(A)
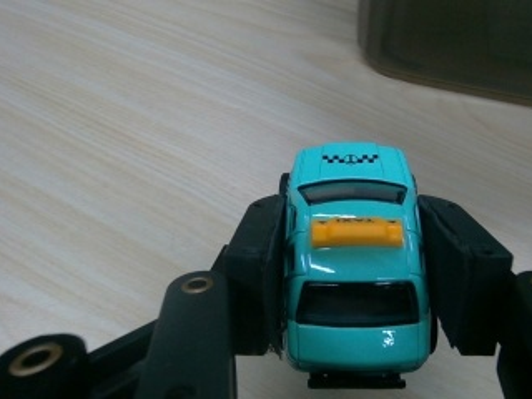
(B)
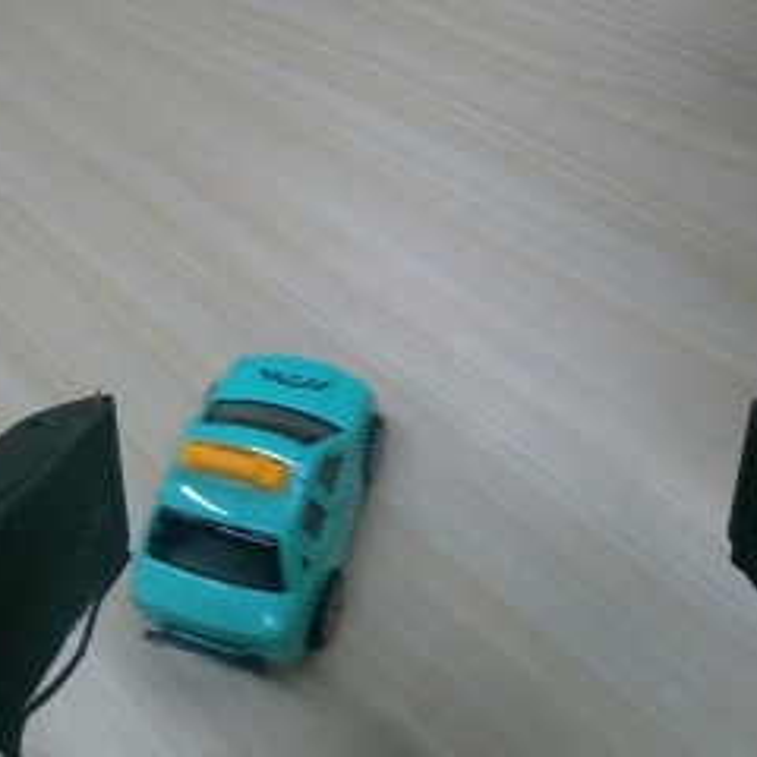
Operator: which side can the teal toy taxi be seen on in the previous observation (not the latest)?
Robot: right
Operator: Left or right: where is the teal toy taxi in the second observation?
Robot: left
